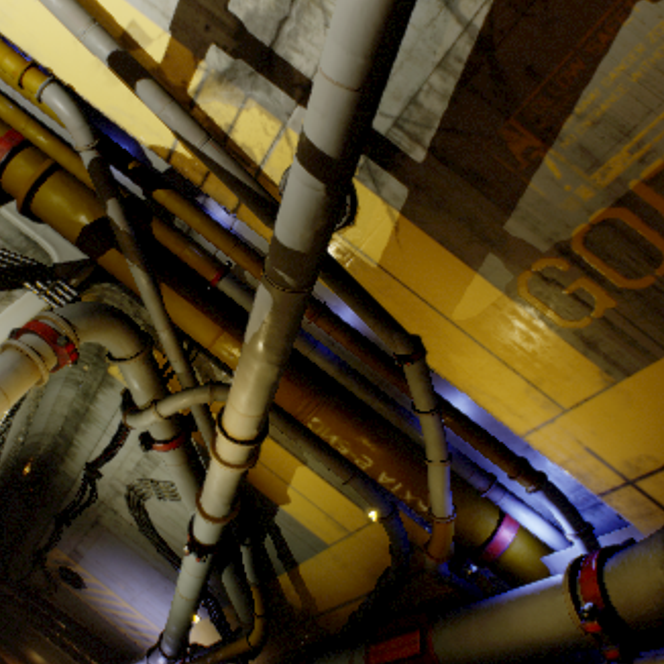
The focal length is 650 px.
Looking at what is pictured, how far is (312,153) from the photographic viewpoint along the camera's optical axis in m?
4.87

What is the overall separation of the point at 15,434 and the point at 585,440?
8903mm

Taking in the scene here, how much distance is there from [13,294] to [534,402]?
6237 mm

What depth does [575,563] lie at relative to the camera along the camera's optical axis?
7.33 metres

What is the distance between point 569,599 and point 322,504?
383cm

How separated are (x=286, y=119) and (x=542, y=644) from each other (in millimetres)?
6198

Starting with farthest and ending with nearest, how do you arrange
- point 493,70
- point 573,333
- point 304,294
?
point 573,333
point 304,294
point 493,70

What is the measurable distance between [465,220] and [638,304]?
5.41 ft

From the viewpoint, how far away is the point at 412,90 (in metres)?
5.56

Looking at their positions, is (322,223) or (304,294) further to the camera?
(304,294)

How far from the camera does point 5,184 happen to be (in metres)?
7.89

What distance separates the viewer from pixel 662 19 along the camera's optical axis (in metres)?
4.64

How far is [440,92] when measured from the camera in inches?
216

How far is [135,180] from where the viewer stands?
24.3ft

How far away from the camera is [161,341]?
8368 millimetres

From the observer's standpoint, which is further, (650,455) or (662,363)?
(650,455)

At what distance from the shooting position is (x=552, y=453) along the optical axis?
24.6ft

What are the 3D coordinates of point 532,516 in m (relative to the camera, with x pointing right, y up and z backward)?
(2.40, -2.23, -8.43)

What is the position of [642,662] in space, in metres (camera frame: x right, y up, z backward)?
(2.81, -3.03, -6.51)

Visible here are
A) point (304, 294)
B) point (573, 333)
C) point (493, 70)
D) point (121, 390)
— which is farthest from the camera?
point (121, 390)

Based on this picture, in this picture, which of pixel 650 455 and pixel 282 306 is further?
pixel 650 455

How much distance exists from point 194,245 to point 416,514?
480 cm

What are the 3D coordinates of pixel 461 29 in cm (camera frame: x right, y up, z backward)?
(99, 238, -512)
